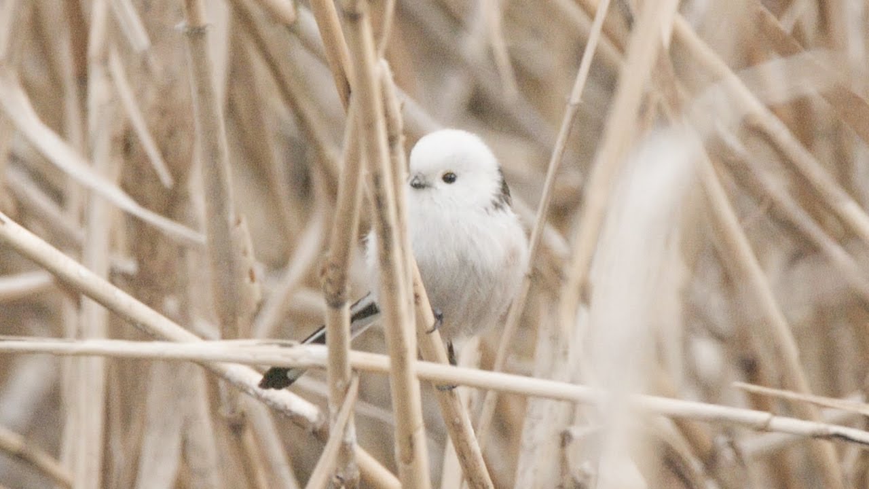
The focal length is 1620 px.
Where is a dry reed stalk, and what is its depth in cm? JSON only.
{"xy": [96, 259], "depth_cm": 55.5}
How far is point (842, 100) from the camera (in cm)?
54.6
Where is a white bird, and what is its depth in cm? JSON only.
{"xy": [450, 241], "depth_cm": 56.8}
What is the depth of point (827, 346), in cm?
66.7
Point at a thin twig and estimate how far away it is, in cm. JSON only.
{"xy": [422, 308], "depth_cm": 43.2}
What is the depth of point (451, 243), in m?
0.568
